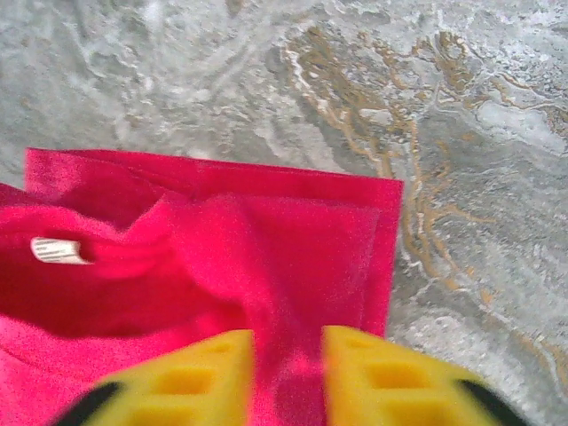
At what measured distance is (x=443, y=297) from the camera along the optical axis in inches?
6.26

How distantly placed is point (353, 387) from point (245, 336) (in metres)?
0.03

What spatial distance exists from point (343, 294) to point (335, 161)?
0.07 metres

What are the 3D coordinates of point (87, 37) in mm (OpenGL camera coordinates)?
(-135, 120, -233)

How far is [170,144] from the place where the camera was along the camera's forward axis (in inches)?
8.20

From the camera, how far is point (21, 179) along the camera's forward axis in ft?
0.80

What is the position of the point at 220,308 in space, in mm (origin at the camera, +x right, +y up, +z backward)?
(-30, -44, -161)

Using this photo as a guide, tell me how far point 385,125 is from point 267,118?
6.3cm

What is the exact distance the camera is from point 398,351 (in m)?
0.07

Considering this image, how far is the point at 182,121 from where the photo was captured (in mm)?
207

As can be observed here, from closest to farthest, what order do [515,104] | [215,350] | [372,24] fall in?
[215,350], [515,104], [372,24]

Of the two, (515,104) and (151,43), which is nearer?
(515,104)

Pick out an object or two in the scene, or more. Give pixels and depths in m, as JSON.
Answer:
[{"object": "t-shirt", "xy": [266, 240], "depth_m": 0.153}, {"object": "white neck tag", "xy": [59, 250], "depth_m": 0.165}]

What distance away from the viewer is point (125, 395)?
2.39 inches

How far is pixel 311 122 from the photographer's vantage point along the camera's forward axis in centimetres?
18.3

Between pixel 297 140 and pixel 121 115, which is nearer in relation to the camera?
pixel 297 140

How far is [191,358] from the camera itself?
7.4cm

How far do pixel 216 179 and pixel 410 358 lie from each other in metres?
0.14
